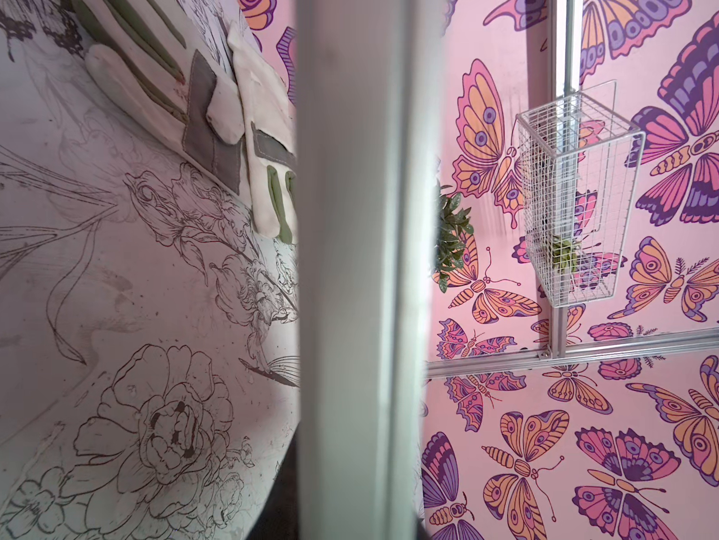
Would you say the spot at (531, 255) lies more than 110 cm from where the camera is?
No
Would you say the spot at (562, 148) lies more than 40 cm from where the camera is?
Yes
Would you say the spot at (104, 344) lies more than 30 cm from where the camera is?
No
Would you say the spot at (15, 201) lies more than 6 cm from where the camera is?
Yes
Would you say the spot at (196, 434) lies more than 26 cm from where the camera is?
No
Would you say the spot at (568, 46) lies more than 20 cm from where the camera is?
Yes
